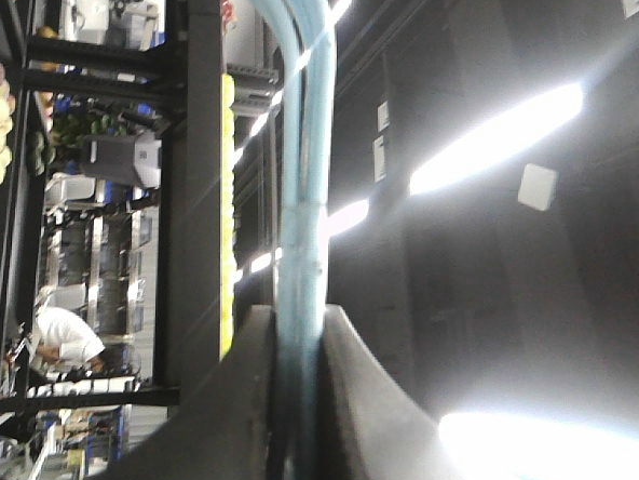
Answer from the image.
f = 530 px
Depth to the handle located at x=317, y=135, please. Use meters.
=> ~0.120 m
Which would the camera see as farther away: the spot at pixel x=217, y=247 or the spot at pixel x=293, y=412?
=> the spot at pixel x=217, y=247
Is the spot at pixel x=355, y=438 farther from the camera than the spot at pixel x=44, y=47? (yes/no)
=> no
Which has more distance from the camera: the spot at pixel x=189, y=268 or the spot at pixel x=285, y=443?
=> the spot at pixel x=189, y=268
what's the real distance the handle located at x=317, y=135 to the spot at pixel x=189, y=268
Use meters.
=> ~1.388 m
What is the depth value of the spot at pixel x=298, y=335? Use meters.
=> ~0.109 m
